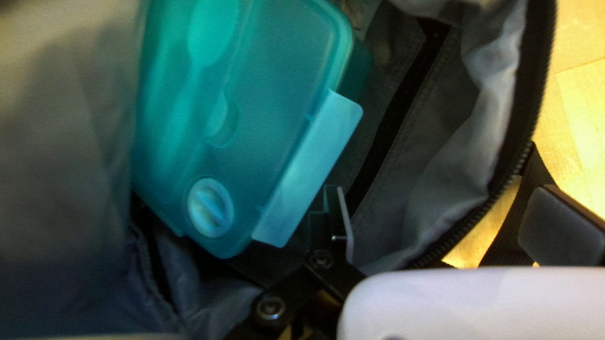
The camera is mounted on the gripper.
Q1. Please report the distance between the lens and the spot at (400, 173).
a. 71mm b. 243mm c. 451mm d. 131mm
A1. b.

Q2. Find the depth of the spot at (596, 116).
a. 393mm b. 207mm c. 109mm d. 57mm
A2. b.

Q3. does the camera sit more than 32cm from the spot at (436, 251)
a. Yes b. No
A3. b.

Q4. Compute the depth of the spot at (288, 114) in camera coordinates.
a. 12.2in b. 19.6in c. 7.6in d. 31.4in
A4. c.

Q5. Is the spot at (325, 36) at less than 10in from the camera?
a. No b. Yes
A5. b.

